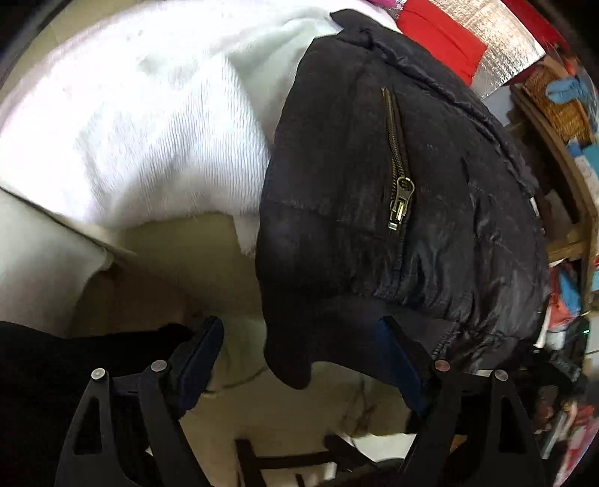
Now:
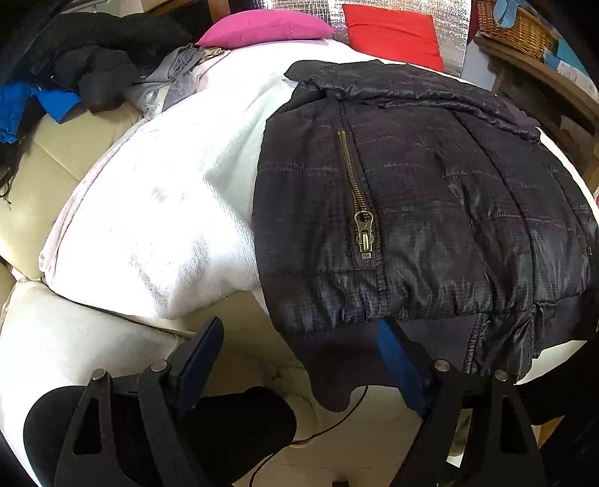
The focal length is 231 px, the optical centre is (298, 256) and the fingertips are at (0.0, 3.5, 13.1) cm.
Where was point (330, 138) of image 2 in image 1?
[377, 89]
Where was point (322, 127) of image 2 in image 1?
[370, 76]
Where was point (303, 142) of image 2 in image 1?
[353, 78]
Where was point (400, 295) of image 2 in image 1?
[411, 282]
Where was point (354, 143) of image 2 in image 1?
[398, 107]
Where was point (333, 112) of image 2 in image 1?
[382, 70]
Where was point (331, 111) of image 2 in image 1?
[380, 68]
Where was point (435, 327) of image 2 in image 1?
[421, 324]
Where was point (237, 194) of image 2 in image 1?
[256, 95]
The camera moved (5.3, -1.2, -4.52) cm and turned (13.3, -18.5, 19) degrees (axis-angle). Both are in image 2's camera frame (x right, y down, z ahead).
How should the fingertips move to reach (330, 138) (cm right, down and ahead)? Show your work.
Match in image 1: (377, 89)
Lens distortion: significant, but it mostly cancels in the depth
Corrected for the turn = (377, 89) rotated by (-13.3, 18.5, -19) degrees = (399, 118)
Shift in x = 399 - 330 = 69 px
Pixels from centre = 399 - 298 = 101 px
Depth = (focal length * move right - pixels from centre * move ahead) / shift = (231 * 5.3 - 101 * (-4.52)) / 69 = (1224.3 - (-456.52)) / 69 = 1680.82 / 69 = 24.4 cm
Right of the camera: about 3.8 cm
Down from the camera: about -14.0 cm
From the fingertips = (right, down, depth) - fingertips = (3.8, -14.0, 24.4) - (0.0, 3.5, 13.1) = (3.8, -17.5, 11.3) cm
Between the fingers? no
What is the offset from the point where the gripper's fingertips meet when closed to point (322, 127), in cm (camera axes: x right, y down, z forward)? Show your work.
Match in image 1: (370, 76)
Lens distortion: significant, but it mostly cancels in the depth
Corrected for the turn = (370, 76) rotated by (-13.3, 18.5, -19) degrees = (387, 112)
Shift in x = 387 - 322 = 65 px
Pixels from centre = 387 - 298 = 89 px
Depth = (focal length * move right - pixels from centre * move ahead) / shift = (231 * 5.3 - 89 * (-4.52)) / 65 = (1224.3 - (-402.28)) / 65 = 1626.58 / 65 = 25.0 cm
Right of the camera: about 2.9 cm
Down from the camera: about -15.8 cm
From the fingertips = (right, down, depth) - fingertips = (2.9, -15.8, 25.0) - (0.0, 3.5, 13.1) = (2.9, -19.3, 11.9) cm
Between the fingers? no
